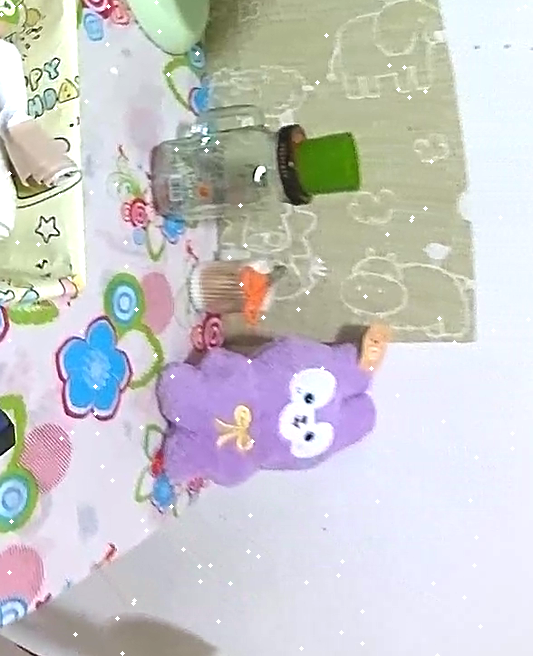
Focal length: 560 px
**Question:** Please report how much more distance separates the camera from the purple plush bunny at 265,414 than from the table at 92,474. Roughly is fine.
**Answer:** ~0.09 m

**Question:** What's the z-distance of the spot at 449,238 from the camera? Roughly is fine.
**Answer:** ~0.55 m

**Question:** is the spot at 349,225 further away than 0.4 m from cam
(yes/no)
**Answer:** yes

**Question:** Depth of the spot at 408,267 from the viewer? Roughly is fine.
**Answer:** ~0.57 m

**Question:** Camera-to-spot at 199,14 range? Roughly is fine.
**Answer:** ~0.54 m

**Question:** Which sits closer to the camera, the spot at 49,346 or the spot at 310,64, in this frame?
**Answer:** the spot at 49,346

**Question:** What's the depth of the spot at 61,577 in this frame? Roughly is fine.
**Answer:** ~0.39 m

